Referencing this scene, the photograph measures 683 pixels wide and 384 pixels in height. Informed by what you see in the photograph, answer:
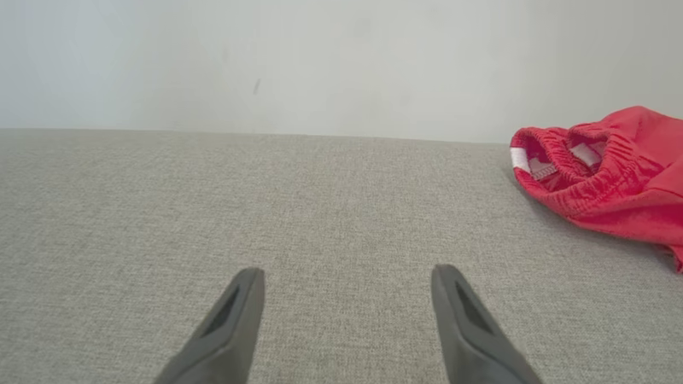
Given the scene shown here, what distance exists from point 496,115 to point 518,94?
0.034 metres

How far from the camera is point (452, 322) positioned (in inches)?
3.47

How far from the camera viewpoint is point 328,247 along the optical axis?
0.216m

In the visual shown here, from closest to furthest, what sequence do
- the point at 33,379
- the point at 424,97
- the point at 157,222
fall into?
the point at 33,379 → the point at 157,222 → the point at 424,97

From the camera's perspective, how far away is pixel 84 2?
20.48 inches

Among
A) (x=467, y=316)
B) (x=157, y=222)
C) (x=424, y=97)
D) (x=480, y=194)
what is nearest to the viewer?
(x=467, y=316)

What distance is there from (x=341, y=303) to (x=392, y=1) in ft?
1.323

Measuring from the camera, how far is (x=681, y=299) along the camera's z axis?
0.187 m

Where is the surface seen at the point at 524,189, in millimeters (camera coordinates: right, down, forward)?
(125, -2, 281)

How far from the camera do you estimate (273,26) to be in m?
0.511

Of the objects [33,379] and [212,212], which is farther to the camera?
[212,212]

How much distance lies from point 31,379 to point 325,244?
0.443 ft

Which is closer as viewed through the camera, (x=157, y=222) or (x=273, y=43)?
(x=157, y=222)

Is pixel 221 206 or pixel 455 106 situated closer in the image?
pixel 221 206

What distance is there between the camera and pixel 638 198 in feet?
0.663

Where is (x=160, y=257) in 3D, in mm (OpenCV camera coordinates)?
(-89, 32, 207)

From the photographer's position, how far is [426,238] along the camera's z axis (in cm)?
22.5

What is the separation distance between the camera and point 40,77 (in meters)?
0.562

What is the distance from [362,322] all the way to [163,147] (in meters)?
0.244

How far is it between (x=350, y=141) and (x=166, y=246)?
192 mm

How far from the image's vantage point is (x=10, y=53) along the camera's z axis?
55.3 centimetres

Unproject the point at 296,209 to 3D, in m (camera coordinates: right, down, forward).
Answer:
(-0.026, 0.011, 0.250)

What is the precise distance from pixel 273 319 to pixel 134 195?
5.63 inches
